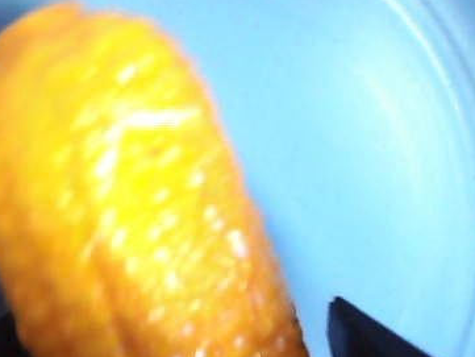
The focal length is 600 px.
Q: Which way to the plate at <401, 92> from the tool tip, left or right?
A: right
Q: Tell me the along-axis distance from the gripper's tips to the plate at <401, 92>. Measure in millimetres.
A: ~81 mm
